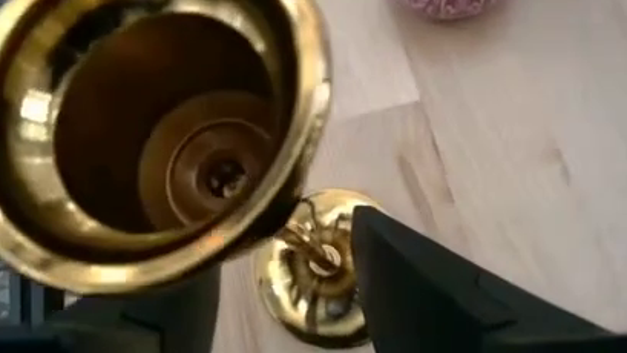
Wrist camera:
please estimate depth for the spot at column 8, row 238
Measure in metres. Approximately 0.056 metres.
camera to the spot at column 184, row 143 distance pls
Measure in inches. The camera is 3.6 inches from the spot at column 184, row 143.
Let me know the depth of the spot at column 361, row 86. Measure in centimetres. The depth is 24.1 centimetres.
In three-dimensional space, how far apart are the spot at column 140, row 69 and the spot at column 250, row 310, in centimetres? I'd say 16.1 centimetres.
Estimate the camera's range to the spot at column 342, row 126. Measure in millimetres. The camera is 237 millimetres from the spot at column 342, row 126.
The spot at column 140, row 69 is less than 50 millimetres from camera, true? no
